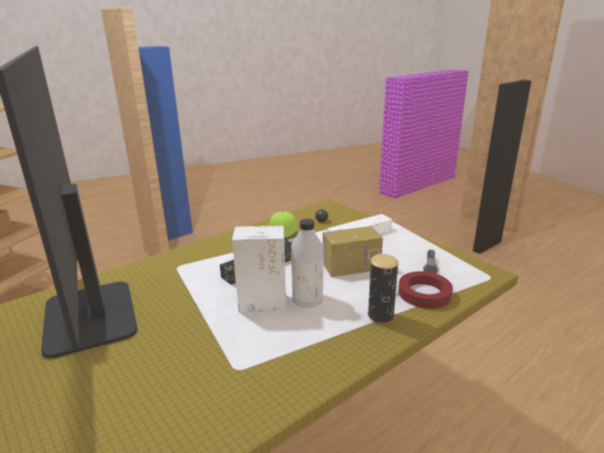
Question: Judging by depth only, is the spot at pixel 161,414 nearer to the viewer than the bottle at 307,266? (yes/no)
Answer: yes

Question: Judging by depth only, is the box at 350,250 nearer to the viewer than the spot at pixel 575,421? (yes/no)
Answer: yes

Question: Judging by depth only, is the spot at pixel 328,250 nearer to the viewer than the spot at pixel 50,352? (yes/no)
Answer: no

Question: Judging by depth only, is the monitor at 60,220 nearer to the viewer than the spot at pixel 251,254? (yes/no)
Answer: yes

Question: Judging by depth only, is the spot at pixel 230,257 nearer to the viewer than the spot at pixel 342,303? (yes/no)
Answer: no

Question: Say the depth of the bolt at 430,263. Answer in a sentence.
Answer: The camera is separated from the bolt at 430,263 by 1064 millimeters.

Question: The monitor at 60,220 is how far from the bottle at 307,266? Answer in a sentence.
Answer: The distance of the bottle at 307,266 from the monitor at 60,220 is about 451 millimeters.

